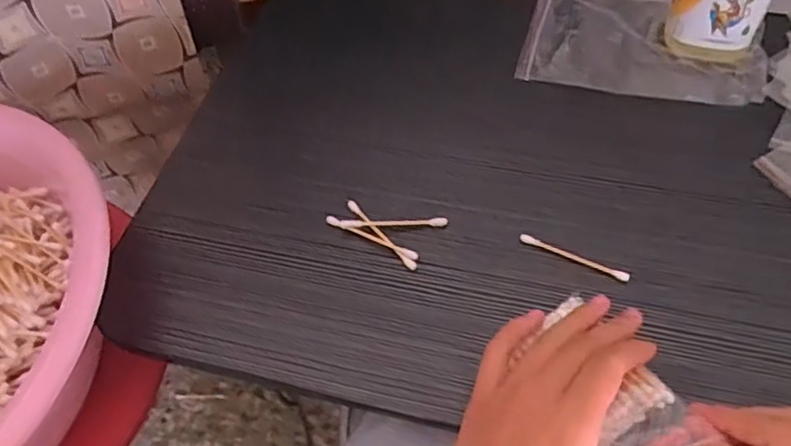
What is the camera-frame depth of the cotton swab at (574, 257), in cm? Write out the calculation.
Edges: (519, 237), (629, 279)
Physical size across the line of sight ~ 7.5 cm
Apparent size = sqrt((629 - 519)**2 + (279 - 237)**2) = 118 px
Focal length ~ 620 px
Depth = focal length * physical size / apparent size = 620 * 7.5 / 118 = 39.4 cm
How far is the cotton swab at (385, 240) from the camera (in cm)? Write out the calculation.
Edges: (347, 206), (416, 265)
Physical size across the line of sight ~ 6.1 cm
Apparent size = sqrt((416 - 347)**2 + (265 - 206)**2) = 91 px
Depth = focal length * physical size / apparent size = 620 * 6.1 / 91 = 41.6 cm
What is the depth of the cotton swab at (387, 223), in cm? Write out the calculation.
Edges: (327, 222), (448, 223)
Physical size across the line of sight ~ 8.1 cm
Apparent size = sqrt((448 - 327)**2 + (223 - 222)**2) = 121 px
Depth = focal length * physical size / apparent size = 620 * 8.1 / 121 = 41.5 cm
